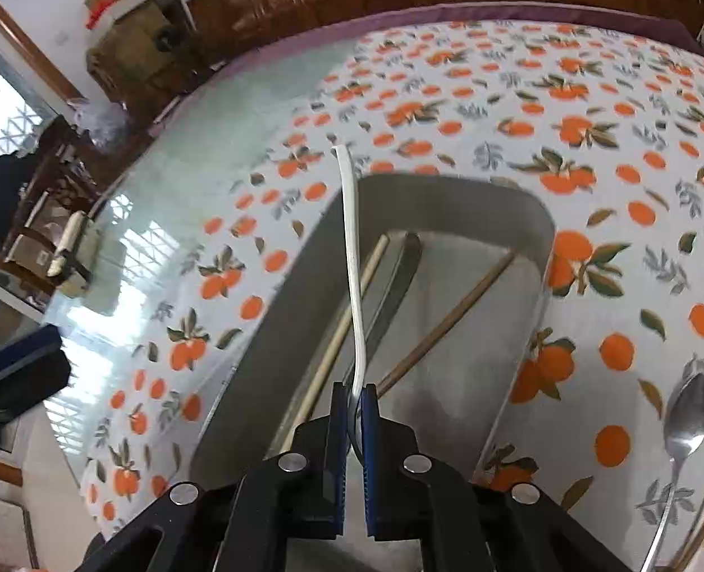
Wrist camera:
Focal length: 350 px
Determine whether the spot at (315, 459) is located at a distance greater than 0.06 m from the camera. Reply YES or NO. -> YES.
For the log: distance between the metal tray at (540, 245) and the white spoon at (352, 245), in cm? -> 10.2 cm.
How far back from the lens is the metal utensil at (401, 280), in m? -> 0.213 m.
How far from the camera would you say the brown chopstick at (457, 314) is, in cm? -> 18.7 cm.
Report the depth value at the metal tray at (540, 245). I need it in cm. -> 16.0 cm.
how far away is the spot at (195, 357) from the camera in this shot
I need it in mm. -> 257 mm.
